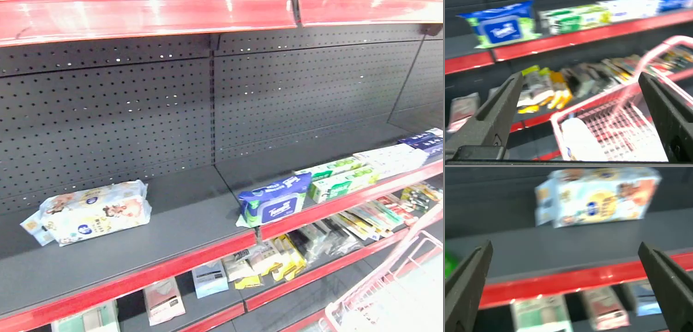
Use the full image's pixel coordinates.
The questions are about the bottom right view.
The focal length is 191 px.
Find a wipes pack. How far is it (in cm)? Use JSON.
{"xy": [599, 194], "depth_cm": 38.1}
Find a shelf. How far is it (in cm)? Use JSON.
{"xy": [541, 247], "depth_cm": 40.8}
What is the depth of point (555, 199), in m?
0.40
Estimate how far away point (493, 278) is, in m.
0.35
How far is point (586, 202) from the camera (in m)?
0.39
